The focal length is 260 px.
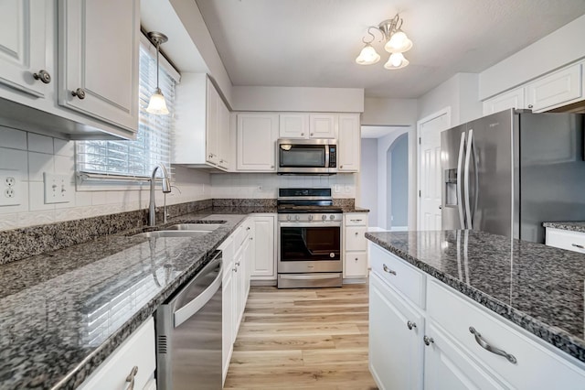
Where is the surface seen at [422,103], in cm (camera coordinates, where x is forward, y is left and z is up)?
(361, -181, 126)

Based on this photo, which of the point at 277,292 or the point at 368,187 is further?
the point at 368,187

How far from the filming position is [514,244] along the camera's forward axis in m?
1.13

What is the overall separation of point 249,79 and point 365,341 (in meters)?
2.89

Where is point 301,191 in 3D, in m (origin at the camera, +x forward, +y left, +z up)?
(3.50, -0.12, 0.04)

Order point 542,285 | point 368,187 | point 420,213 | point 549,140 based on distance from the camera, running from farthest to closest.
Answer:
point 368,187
point 420,213
point 549,140
point 542,285

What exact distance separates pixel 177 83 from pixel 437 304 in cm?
233

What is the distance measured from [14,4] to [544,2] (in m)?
2.81

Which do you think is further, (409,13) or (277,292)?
(277,292)

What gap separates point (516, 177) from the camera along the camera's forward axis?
1.93m

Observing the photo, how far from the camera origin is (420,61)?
8.57 feet

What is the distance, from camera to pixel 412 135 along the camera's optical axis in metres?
3.80

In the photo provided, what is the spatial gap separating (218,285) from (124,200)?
2.71 feet

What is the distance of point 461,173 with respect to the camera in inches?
92.9

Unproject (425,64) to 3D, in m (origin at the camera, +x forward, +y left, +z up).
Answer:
(2.67, -1.37, 1.34)

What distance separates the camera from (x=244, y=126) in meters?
3.27

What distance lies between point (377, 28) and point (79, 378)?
8.23 ft

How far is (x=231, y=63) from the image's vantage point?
2.68 m

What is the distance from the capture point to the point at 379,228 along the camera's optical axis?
6.86 meters

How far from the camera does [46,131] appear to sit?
40.3 inches

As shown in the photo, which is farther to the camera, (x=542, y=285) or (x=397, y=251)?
(x=397, y=251)

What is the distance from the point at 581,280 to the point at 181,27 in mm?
2092

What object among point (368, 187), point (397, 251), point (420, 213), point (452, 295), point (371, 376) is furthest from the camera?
point (368, 187)
